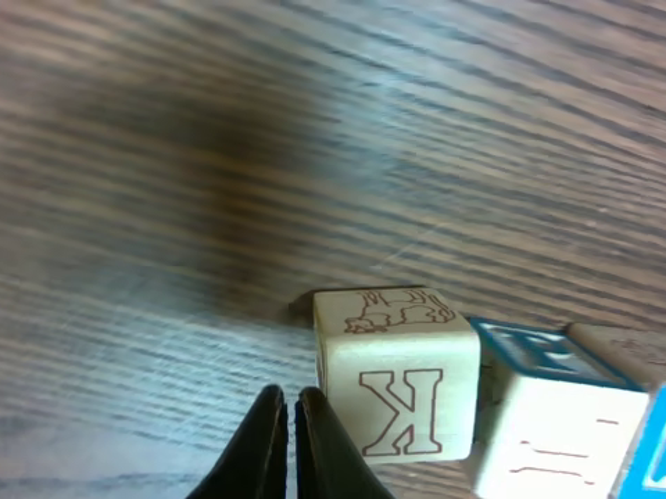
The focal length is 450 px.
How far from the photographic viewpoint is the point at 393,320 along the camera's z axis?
3.92 inches

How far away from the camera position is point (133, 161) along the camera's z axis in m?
0.101

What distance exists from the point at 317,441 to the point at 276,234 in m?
0.054

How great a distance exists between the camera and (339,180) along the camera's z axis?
0.108 meters

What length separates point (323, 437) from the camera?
0.228 feet

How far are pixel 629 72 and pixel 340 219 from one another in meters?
0.075

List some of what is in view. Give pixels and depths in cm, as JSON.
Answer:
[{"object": "cream block", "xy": [396, 388], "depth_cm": 9.3}, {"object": "blue-topped block", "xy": [539, 351], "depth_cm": 10.9}]

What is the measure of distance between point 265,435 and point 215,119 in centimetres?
6.9

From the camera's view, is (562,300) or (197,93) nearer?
(197,93)

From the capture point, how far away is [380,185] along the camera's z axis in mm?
110

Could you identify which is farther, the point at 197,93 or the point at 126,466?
the point at 126,466

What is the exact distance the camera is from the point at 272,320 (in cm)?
11.5

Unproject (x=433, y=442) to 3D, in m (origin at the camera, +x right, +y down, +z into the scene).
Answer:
(0.021, 0.041, 0.097)

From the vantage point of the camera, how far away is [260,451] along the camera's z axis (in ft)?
0.214

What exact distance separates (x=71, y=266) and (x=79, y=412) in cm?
4.1

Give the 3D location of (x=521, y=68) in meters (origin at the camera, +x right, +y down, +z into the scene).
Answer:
(0.043, -0.042, 0.107)

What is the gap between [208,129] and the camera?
10.2 cm
